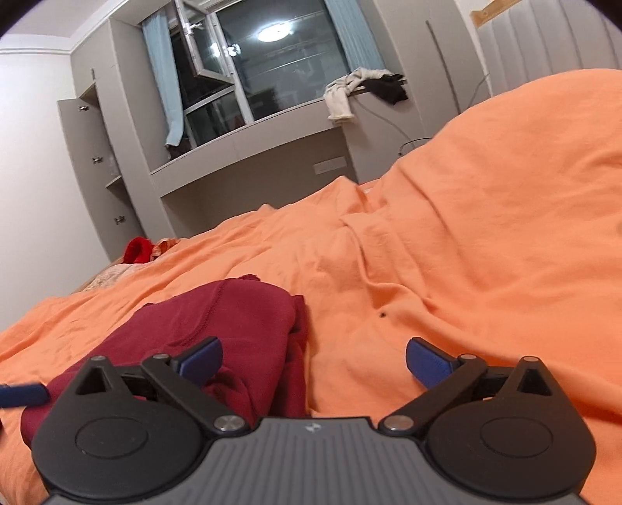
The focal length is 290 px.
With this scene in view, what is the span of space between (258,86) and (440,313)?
103.50 inches

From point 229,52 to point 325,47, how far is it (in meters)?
0.844

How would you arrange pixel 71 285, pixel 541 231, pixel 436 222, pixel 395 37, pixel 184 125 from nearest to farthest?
pixel 541 231 → pixel 436 222 → pixel 395 37 → pixel 71 285 → pixel 184 125

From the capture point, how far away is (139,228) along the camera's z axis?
219.1 cm

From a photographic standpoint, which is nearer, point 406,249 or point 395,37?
point 406,249

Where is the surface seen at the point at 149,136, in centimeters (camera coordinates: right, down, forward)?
(-126.2, -103.0, 177.3)

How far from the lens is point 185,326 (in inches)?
9.87

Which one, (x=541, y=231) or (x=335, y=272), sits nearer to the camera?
(x=541, y=231)

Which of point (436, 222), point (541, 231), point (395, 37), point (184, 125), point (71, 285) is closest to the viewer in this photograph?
point (541, 231)

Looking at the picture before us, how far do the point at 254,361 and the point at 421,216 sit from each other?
0.226 m

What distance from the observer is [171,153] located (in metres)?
1.863

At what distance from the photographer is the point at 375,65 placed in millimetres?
1685

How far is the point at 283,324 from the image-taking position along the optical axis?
0.218m

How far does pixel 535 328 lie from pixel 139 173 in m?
2.295

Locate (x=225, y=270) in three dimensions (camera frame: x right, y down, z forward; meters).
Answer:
(-0.146, -0.002, 0.455)

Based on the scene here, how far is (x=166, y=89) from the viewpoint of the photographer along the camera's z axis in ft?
5.926

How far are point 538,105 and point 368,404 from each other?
0.389m

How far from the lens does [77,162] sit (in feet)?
5.122

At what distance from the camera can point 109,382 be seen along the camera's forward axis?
0.203ft

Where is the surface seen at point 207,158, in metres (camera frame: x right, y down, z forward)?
(-0.706, -0.738, 1.708)

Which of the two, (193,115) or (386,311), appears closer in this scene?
(386,311)

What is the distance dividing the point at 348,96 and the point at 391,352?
5.492 feet

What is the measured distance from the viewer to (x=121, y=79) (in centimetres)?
144.3
